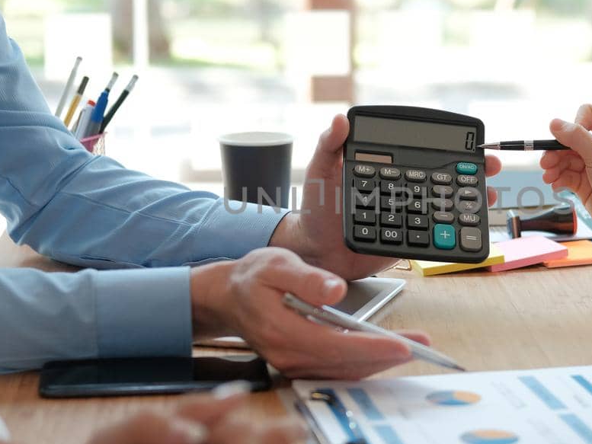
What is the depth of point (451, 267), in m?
1.466
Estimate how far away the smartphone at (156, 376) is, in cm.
109.3
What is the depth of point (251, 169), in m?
1.676
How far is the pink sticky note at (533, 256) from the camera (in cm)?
150.0
